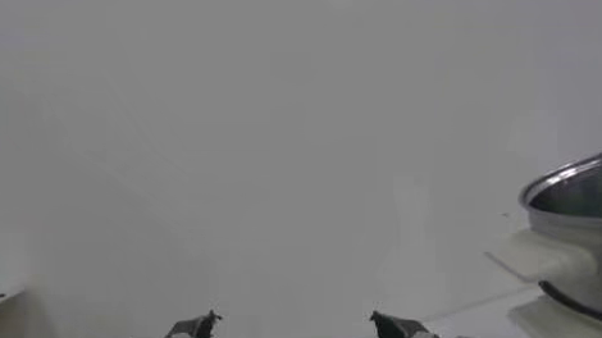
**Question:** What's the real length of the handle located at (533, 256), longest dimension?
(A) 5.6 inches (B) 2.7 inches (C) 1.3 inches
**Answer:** (B) 2.7 inches

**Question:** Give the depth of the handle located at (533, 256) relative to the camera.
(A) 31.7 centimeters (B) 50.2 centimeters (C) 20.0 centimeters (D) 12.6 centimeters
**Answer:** (A) 31.7 centimeters

